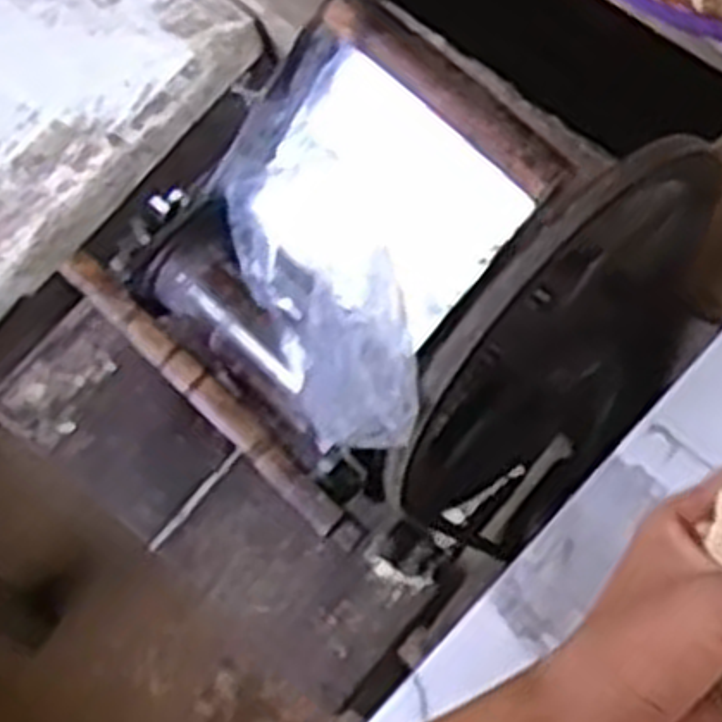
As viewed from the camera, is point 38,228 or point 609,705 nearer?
point 609,705

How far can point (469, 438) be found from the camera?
759mm

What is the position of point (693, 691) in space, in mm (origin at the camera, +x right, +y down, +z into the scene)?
(104, 103, 420)

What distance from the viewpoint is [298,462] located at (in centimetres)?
76.2

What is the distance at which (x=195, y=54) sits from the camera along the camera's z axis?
115.4cm

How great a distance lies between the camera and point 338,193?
3.456ft

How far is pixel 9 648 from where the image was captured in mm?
1595

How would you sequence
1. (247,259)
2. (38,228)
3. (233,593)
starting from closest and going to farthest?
(247,259) < (233,593) < (38,228)

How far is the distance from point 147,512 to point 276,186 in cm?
25.4

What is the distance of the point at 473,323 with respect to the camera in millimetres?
643

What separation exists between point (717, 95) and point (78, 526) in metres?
0.898

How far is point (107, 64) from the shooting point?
45.56 inches

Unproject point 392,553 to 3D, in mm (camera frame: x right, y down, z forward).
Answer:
(22, 131, 935)

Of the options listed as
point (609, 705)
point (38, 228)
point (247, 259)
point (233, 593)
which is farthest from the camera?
point (38, 228)

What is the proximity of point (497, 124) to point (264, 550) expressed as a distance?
401mm

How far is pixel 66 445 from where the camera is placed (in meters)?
1.022

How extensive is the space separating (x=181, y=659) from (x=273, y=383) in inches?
34.41

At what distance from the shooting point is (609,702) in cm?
41.7

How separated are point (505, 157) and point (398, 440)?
15.8cm

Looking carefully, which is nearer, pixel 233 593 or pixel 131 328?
pixel 131 328

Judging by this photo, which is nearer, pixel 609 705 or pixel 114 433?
pixel 609 705

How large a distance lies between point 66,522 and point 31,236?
0.570 meters

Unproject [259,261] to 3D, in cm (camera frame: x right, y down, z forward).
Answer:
(-5.6, -5.6, 77.3)
